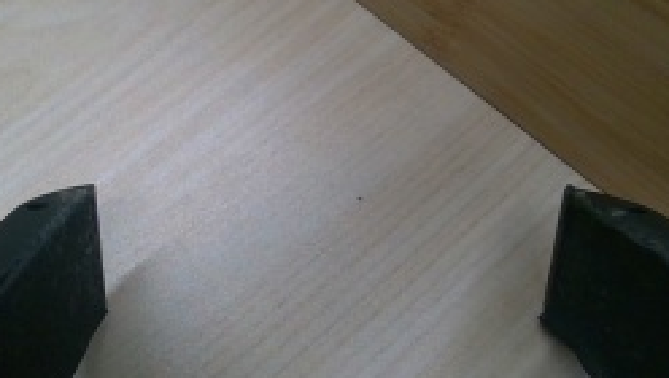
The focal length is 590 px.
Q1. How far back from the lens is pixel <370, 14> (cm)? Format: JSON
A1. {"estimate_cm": 13.8}

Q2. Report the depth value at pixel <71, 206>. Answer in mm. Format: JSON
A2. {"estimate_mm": 78}

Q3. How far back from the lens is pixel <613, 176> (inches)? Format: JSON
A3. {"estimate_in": 4.6}

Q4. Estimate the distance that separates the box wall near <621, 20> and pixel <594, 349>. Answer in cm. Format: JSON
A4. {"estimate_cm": 5.0}

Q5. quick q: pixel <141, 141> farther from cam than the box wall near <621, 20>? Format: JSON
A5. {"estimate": true}

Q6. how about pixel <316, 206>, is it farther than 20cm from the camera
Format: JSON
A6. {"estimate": false}

